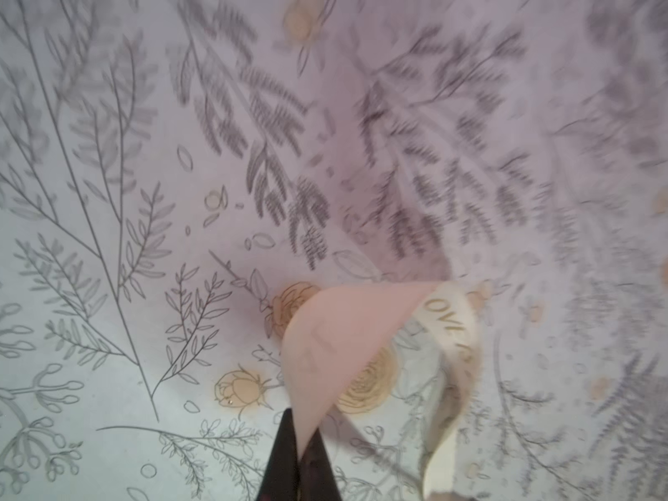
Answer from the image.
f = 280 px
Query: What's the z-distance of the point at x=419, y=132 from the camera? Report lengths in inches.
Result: Somewhere near 5.0 in.
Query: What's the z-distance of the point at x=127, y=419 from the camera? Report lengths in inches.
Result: Somewhere near 3.9 in.
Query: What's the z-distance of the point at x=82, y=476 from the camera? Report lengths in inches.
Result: Somewhere near 3.7 in.
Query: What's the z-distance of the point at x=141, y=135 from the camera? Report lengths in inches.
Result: Somewhere near 3.6 in.
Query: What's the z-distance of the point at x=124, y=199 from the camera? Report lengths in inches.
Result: Somewhere near 3.6 in.
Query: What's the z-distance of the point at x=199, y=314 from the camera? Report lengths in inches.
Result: Somewhere near 4.1 in.
